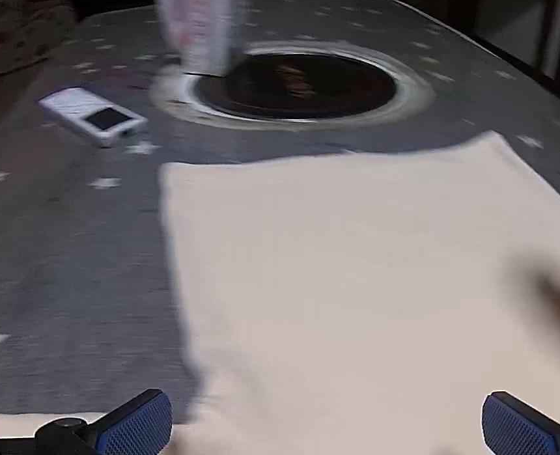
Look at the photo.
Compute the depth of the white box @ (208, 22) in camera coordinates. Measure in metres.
The camera is 0.521 m from the white box @ (208, 22).
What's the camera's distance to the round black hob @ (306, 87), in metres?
That's 0.526 m.
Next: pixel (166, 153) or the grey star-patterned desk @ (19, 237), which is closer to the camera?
The grey star-patterned desk @ (19, 237) is the nearer one.
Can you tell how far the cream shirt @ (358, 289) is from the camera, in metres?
The camera is 0.254 m from the cream shirt @ (358, 289).
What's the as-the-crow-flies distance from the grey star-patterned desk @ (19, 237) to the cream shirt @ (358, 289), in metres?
Around 0.234 m, point to point.
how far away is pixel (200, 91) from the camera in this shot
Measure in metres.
Roughly 0.519 m from the viewpoint.
